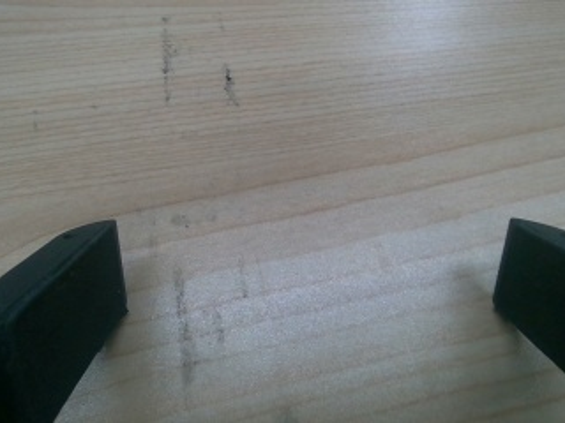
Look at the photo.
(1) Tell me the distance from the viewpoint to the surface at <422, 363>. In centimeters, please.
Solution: Approximately 9.4 cm.
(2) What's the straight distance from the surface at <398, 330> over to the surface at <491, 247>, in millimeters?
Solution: Roughly 36 mm in a straight line.
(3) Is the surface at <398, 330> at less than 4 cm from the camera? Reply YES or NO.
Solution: NO
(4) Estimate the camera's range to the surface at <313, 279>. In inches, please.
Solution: 4.0 in, roughly.
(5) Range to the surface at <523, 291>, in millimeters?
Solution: The depth is 79 mm.
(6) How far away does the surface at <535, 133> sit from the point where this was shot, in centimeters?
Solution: Around 12.3 cm.
